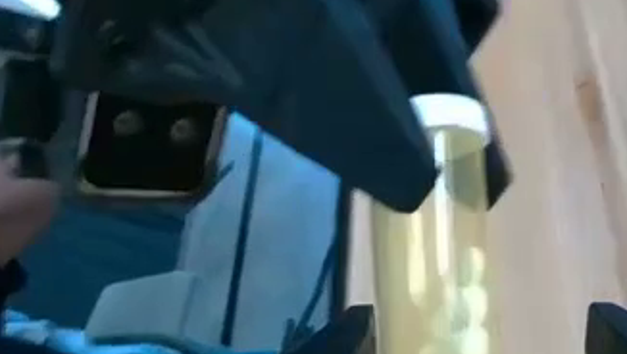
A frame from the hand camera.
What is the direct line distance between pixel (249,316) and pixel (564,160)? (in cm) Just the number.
192.0

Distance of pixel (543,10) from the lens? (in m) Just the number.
0.456

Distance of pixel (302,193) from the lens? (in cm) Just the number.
228.7

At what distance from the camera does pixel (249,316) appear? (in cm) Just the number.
219.3

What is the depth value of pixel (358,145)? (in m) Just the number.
0.122

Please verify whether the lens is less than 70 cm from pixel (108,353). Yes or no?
no

